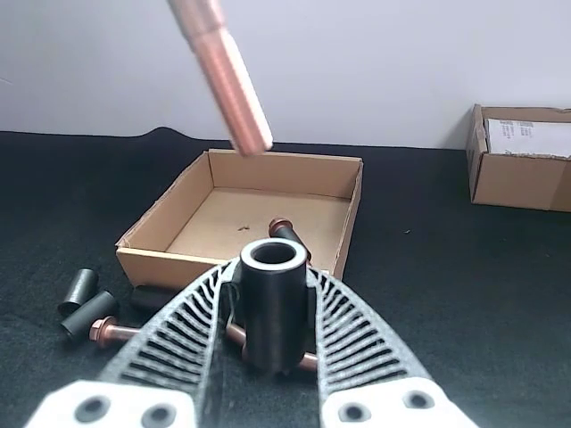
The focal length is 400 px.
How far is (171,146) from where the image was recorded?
51.5cm

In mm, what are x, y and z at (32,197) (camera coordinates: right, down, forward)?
(-282, -18, 431)

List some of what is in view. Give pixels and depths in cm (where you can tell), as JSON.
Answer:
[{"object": "open box", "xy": [177, 257], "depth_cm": 27.3}, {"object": "upright black sleeve", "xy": [272, 312], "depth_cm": 11.6}, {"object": "table", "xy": [446, 267], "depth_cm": 30.2}, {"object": "loose bolt", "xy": [111, 331], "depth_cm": 25.9}, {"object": "tilted copper bolt", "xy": [223, 72]}, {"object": "sleeved bolt", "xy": [284, 231], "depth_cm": 32.1}]

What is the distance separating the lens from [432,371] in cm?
23.3

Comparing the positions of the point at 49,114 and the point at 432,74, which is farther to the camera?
the point at 49,114

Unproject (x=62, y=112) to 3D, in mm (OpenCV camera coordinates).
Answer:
(-350, -151, 602)

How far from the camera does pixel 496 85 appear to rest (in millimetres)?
417

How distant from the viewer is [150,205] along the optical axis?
40.0 cm

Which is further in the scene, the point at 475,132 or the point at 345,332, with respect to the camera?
the point at 475,132

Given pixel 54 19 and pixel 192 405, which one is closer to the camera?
pixel 192 405

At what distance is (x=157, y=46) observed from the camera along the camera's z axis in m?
0.500

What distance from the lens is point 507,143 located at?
1.226 ft

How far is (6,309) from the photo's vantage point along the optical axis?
29.6 cm

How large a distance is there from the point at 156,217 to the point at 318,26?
26.9 cm

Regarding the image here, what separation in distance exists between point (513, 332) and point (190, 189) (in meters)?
0.279

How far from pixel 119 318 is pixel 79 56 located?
0.418m

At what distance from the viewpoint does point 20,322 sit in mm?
285

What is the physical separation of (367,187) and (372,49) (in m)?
0.152
